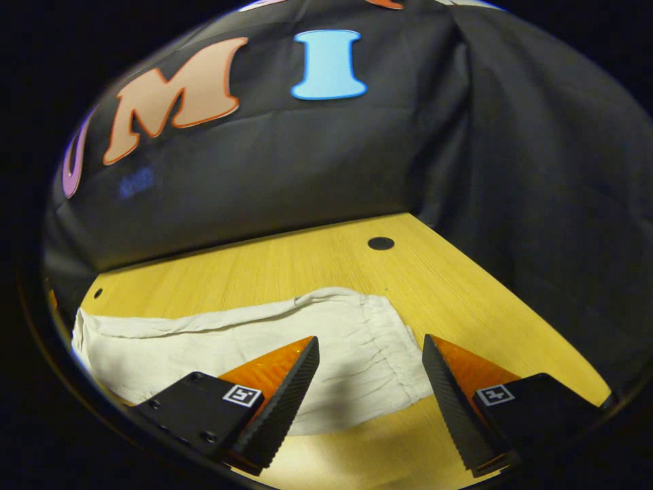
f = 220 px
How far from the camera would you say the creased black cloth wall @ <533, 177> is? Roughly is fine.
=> about 33cm
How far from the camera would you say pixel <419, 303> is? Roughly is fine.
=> about 26cm
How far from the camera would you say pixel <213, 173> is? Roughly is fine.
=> about 43cm
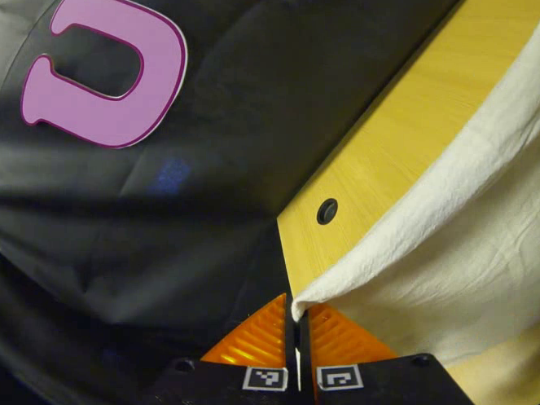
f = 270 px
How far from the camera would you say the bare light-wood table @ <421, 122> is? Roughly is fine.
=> about 35cm
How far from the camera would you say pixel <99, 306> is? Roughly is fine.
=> about 49cm
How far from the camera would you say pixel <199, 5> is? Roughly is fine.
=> about 28cm
